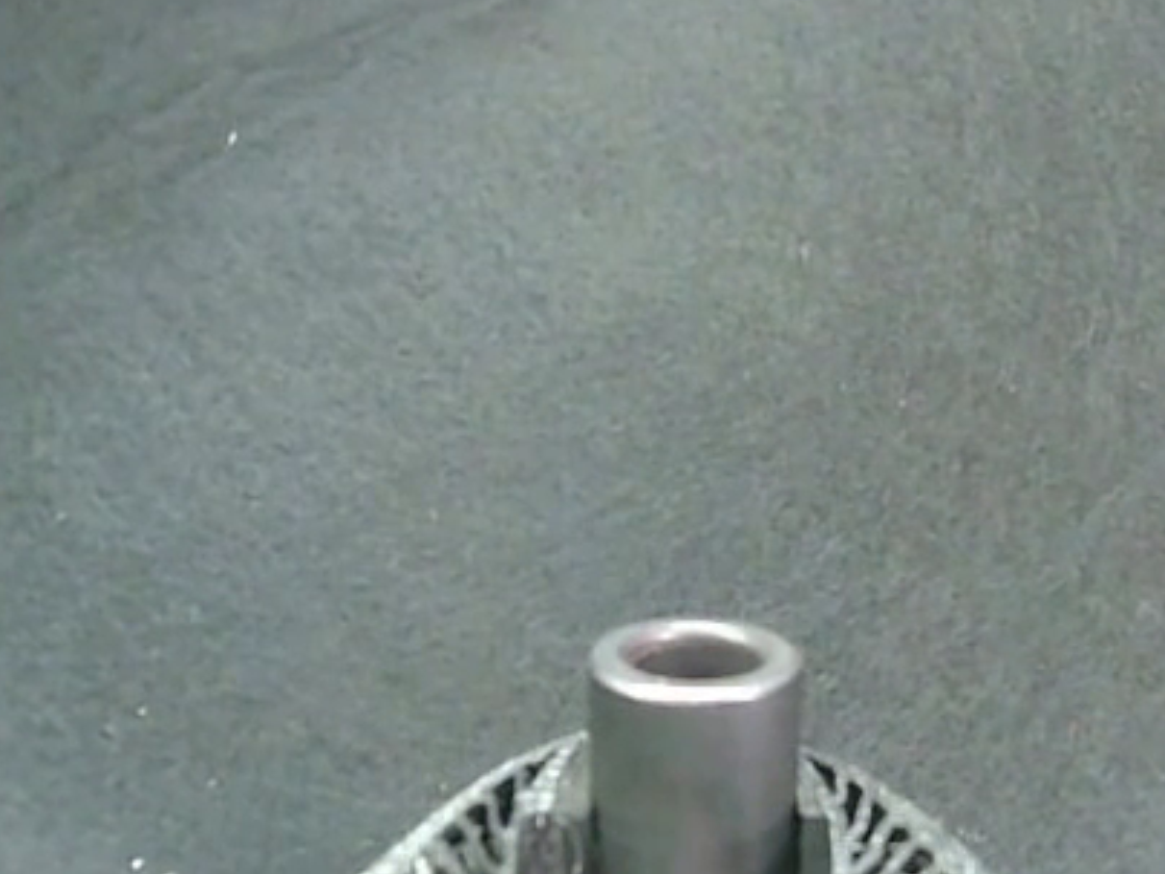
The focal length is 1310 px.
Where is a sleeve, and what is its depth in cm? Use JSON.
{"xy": [693, 852], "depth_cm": 11.7}
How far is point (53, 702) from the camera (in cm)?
17.5
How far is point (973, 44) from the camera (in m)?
0.264
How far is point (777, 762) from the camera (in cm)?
11.8
